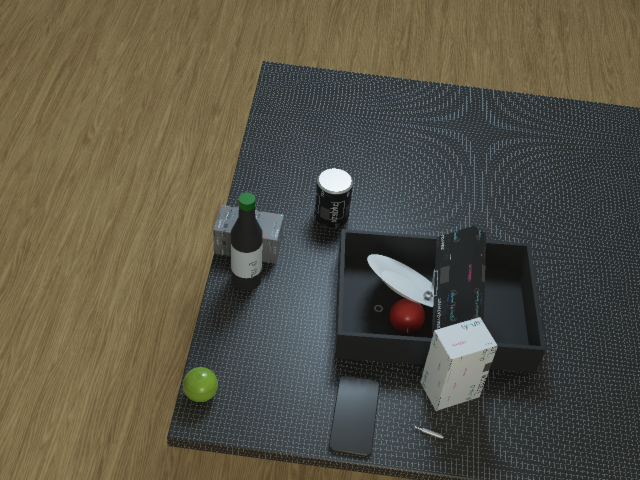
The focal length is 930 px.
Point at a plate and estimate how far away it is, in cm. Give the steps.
Location: (402, 279)
Edge pixels: (367, 258), (433, 298)
Size in pixels = sqrt((433 - 367)**2 + (298 - 258)**2) = 77 px
Actual size ~ 15.2 cm
Depth = focal length * actual size / size in pixels = 930 * 15.2 / 77 = 183.6 cm
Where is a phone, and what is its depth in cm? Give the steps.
Location: (354, 416)
Edge pixels: (334, 412), (375, 419)
Size in pixels = sqrt((375 - 334)**2 + (419 - 412)**2) = 42 px
Actual size ~ 7.3 cm
Depth = focal length * actual size / size in pixels = 930 * 7.3 / 42 = 161.6 cm
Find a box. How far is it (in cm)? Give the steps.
Location: (459, 277)
Edge pixels: (435, 279), (484, 281)
Size in pixels = sqrt((484 - 435)**2 + (281 - 279)**2) = 49 px
Actual size ~ 9.4 cm
Depth = focal length * actual size / size in pixels = 930 * 9.4 / 49 = 178.4 cm
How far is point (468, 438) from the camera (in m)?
1.638
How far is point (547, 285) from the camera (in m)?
1.886
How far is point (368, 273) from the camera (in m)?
1.873
